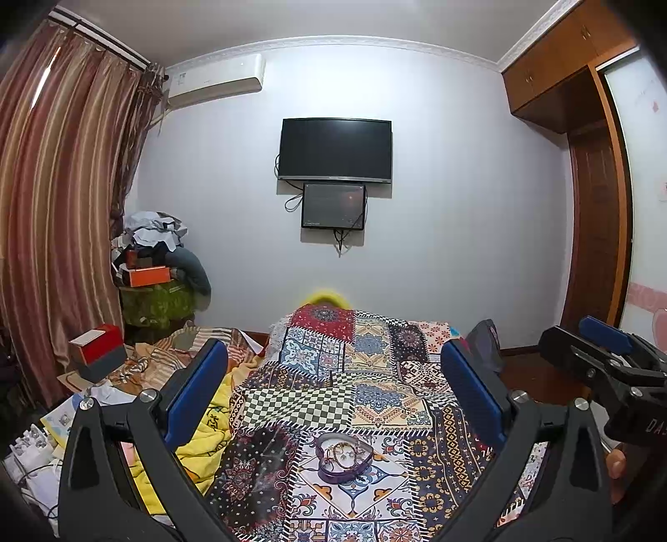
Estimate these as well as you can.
[request] How far is the patterned bedspread at pixel (388, 400) from the heart-shaped purple box at pixel (344, 455)?
[reply] 0.19 m.
[request] Tell me the distance from the viewpoint to the patterned bedspread at pixel (388, 400).
[reply] 0.52 m.
[request] Using depth, how far is the spot at (149, 340) from the spot at (511, 401)?
[reply] 1.93 m.
[request] Please give distance of the spot at (333, 182) from the spot at (347, 166).
[reply] 0.14 m.
[request] How far back from the lens is the heart-shaped purple box at pixel (344, 455)?
[reply] 0.36 m.
[request] How far is the spot at (320, 175) located from the spot at (173, 258)?
[reply] 1.11 m.
[request] depth from camera for the spot at (526, 151)
[reply] 1.51 m.
[request] Which is nearest the camera out of the spot at (347, 166) and the spot at (511, 401)?
[reply] The spot at (511, 401).
